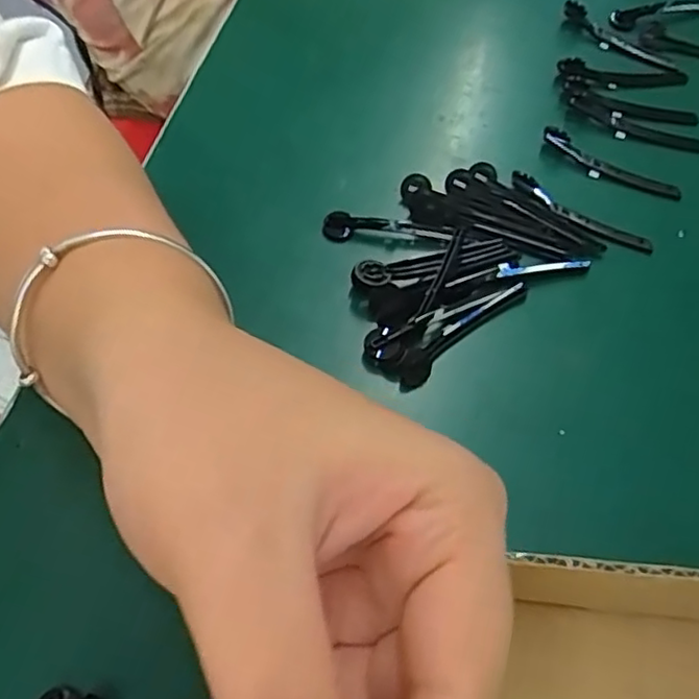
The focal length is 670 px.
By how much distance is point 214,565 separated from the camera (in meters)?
0.108

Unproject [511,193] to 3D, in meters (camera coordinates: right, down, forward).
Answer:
(0.079, -0.075, 0.320)

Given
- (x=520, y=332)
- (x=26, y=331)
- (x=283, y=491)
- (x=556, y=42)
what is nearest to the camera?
(x=283, y=491)

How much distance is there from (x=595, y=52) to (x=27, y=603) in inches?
15.57

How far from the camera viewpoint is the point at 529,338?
0.969 ft

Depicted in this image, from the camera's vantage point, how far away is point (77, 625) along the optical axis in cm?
25.8

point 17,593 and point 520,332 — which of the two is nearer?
point 17,593

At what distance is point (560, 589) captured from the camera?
0.739 feet

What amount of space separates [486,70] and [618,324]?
171 millimetres

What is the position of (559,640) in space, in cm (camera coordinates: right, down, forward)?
(7.1, 9.8, 21.8)

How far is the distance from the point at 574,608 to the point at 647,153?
233mm

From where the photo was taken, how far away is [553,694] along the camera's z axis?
210 mm

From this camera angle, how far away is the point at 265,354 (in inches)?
5.83

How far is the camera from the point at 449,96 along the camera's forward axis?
0.359 m

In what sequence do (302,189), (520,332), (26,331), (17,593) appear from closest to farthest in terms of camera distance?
(26,331) → (17,593) → (520,332) → (302,189)

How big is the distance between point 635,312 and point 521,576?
0.458ft

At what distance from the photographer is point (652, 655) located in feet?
0.703

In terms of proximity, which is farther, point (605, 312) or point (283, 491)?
point (605, 312)

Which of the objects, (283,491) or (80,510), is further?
(80,510)

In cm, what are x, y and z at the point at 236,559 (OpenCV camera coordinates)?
(-1.8, 3.4, 10.7)

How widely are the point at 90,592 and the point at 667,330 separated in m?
0.267

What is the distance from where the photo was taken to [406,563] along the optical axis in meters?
0.126
